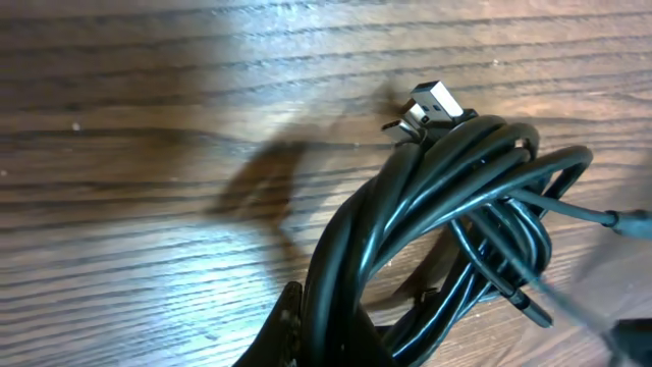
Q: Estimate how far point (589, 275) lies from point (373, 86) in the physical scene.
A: Around 8.3 inches
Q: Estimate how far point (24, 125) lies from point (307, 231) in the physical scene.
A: Around 3.2 inches
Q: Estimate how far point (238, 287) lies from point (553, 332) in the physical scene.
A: Around 8.9 inches
